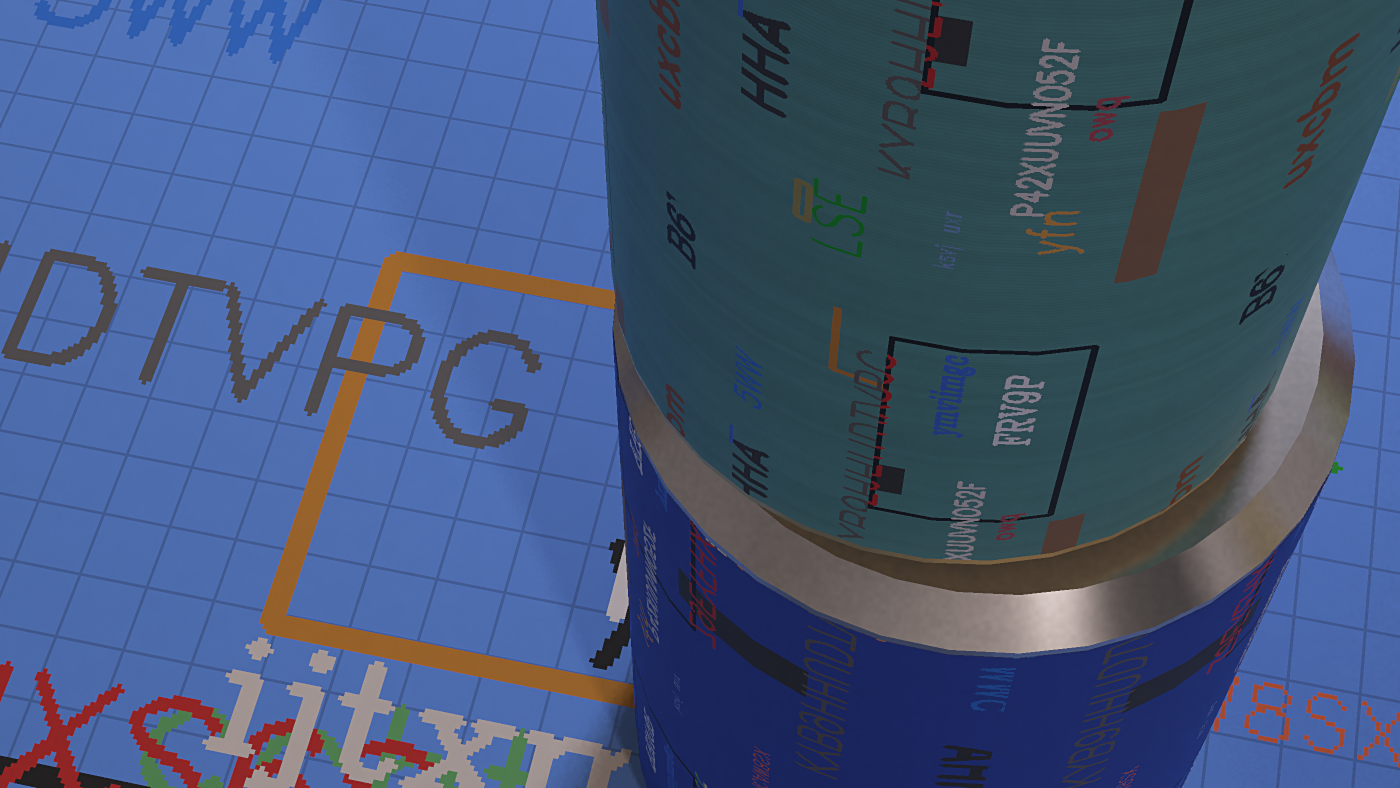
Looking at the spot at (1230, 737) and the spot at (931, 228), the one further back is the spot at (1230, 737).
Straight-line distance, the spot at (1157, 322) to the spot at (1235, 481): 4.5 cm.
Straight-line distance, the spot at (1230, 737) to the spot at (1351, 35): 18.5 cm.
